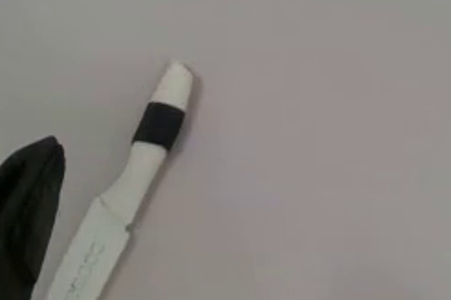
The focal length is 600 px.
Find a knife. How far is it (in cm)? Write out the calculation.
Location: (107, 231)
Opposite edges: (81, 224), (125, 248)
Span in pixels = sqrt((125 - 81)^2 + (248 - 224)^2) = 50 px
Physical span ≈ 2.7 cm
Distance = focal length * physical span / span in pixels = 600 * 2.7 / 50 = 32.4 cm
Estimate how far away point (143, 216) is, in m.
0.327
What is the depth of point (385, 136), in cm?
33.9
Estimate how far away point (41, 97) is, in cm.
34.6
